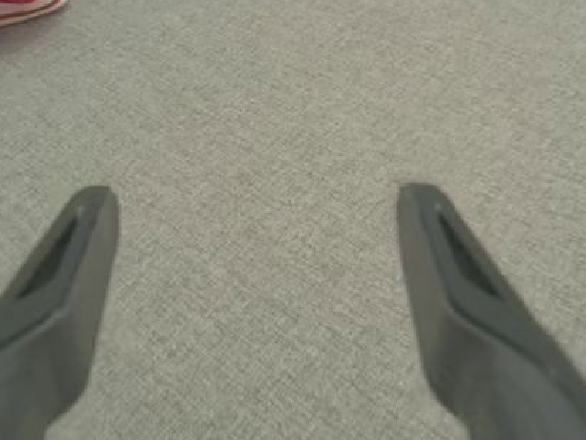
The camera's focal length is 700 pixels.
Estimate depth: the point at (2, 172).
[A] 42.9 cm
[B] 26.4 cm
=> B
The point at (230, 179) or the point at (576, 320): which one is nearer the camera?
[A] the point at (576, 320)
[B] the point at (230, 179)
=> A
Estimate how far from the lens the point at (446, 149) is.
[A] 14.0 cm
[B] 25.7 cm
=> B
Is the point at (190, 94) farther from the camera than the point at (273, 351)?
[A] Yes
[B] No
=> A
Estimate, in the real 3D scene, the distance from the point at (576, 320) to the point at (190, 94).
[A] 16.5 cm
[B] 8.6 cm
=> A
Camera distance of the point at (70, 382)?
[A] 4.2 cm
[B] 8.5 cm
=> B
